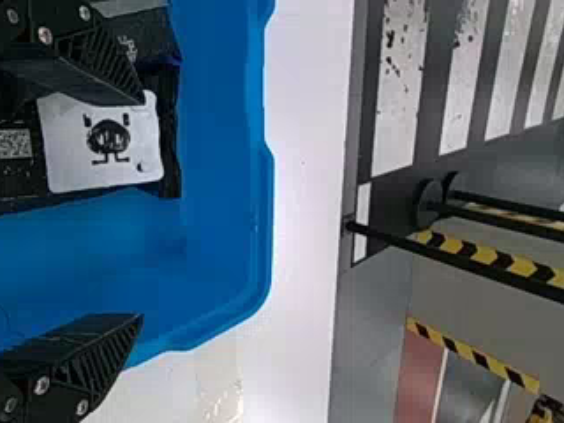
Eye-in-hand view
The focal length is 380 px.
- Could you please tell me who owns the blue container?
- I'm sorry, but the photo can't show who owns it.
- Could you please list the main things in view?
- Blue bin, black gripper fingers, black item with a white patch, white surface, black bars, yellow-and-black striped tape.
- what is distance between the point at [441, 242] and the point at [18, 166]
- It comes to 244 cm.
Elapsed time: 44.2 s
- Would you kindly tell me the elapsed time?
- 44.2 s
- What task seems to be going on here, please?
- A gripper seems to be reaching into a container to pick up or place an item.
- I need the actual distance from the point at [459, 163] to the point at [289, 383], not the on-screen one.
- ~252 cm
